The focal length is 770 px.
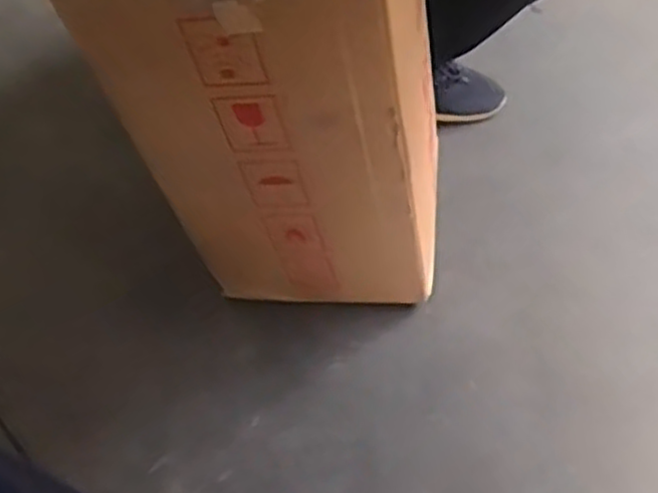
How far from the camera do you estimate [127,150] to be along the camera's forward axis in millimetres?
1375

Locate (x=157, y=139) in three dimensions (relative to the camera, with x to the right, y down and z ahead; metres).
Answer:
(-0.178, -0.114, 0.822)

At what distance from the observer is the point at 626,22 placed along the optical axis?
131.0 cm

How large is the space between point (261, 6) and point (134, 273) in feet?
1.810

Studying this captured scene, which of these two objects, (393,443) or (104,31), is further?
(393,443)

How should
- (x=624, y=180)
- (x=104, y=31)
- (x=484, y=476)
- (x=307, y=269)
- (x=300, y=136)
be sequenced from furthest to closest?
(x=624, y=180), (x=307, y=269), (x=484, y=476), (x=300, y=136), (x=104, y=31)

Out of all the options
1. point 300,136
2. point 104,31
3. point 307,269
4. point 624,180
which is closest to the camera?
point 104,31

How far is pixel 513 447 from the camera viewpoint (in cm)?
89.0

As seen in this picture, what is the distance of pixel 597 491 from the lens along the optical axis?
873 millimetres

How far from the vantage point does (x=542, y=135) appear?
3.763ft

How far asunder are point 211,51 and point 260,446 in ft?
1.621

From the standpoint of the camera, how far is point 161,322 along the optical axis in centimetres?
105.4

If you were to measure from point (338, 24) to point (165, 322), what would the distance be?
56.3cm

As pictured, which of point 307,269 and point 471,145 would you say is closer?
point 307,269

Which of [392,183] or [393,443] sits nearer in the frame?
[392,183]

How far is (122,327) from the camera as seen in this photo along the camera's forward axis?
1050 mm

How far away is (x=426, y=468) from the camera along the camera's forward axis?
901 mm

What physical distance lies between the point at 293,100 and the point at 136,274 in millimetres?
453

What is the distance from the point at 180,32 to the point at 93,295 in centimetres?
50.3

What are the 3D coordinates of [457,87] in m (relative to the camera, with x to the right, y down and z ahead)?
(0.196, -0.241, 1.147)

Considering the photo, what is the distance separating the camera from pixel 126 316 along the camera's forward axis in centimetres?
105.6

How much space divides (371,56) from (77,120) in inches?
31.90

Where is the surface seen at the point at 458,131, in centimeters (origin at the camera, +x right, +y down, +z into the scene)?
(20.0, -17.7, 116.5)
